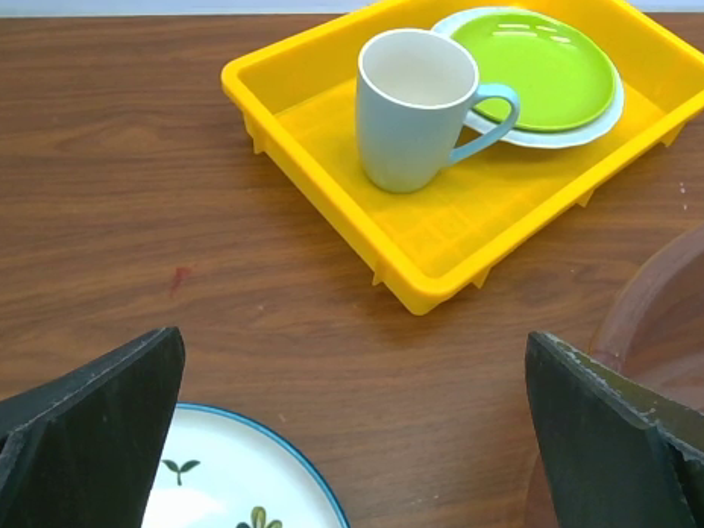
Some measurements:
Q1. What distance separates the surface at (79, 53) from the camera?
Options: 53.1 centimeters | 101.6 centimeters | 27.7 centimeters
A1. 53.1 centimeters

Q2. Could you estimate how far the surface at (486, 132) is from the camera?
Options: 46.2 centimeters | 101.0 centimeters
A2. 46.2 centimeters

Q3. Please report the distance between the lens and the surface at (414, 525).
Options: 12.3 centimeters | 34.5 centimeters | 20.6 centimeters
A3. 34.5 centimeters

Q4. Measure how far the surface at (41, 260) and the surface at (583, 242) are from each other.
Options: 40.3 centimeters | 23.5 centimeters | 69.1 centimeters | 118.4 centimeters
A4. 40.3 centimeters

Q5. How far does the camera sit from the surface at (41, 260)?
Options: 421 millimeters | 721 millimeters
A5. 421 millimeters

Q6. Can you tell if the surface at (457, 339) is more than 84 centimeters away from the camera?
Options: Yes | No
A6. No

